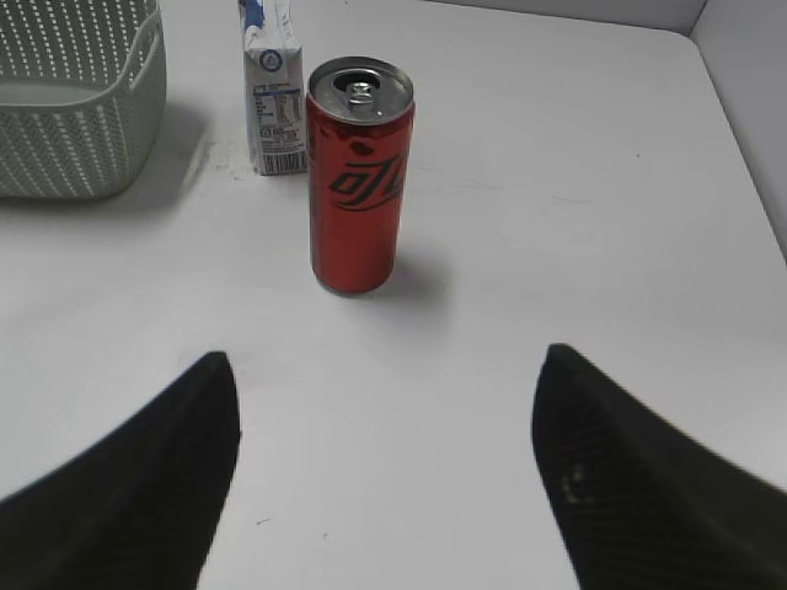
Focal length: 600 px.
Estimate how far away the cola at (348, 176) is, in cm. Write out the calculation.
True size ≈ 5.0 cm
Edge pixels: (310, 176), (405, 176)
Apparent size = 405 − 310 = 95 px
Distance = focal length × true size / apparent size = 600 × 5.0 / 95 = 31.6 cm
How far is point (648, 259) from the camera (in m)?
0.418
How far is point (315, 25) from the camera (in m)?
0.609
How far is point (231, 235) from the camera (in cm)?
41.3
